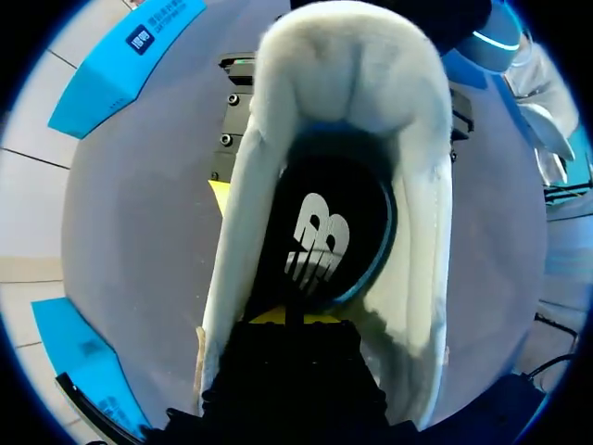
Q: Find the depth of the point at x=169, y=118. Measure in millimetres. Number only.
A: 165
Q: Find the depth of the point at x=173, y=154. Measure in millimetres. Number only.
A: 158
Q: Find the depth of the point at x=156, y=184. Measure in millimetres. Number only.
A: 159
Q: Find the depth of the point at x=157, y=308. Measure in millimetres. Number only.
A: 150
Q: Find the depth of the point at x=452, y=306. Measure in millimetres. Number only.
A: 117
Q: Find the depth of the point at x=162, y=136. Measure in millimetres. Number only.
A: 164
